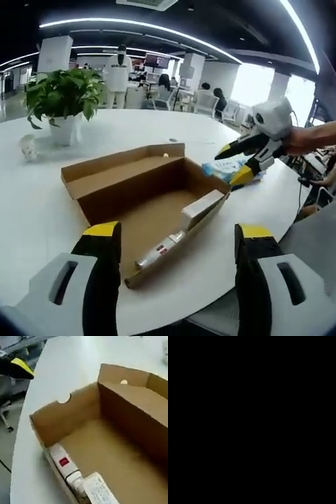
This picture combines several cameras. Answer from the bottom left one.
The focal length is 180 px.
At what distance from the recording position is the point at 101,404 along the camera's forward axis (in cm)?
37.6

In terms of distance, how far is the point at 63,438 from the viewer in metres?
0.371

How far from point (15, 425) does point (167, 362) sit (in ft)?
5.652

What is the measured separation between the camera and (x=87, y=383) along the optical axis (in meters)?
0.556

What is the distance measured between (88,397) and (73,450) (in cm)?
10.9

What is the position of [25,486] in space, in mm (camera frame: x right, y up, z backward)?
(-119, -119, -308)

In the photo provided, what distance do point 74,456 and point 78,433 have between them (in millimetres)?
62

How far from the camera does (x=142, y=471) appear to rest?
269 mm

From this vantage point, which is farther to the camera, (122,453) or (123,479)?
(122,453)

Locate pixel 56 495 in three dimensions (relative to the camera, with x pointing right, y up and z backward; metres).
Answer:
(-0.054, -0.124, -0.279)

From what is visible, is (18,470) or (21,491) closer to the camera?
(21,491)

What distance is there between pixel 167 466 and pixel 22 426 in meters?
0.367

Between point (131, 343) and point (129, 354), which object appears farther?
point (131, 343)

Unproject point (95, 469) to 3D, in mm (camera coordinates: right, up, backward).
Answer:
(17, -85, -295)

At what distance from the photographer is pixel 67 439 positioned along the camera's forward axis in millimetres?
367

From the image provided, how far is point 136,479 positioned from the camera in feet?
0.854

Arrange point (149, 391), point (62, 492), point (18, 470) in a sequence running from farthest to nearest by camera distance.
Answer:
point (149, 391) → point (18, 470) → point (62, 492)

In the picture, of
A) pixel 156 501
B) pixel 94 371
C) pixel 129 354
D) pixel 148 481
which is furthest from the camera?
pixel 129 354

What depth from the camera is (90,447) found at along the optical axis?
0.335m

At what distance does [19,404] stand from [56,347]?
4.116ft

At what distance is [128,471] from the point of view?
0.276 m

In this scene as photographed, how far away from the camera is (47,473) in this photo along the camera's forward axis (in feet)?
1.044

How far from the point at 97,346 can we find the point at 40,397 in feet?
1.604
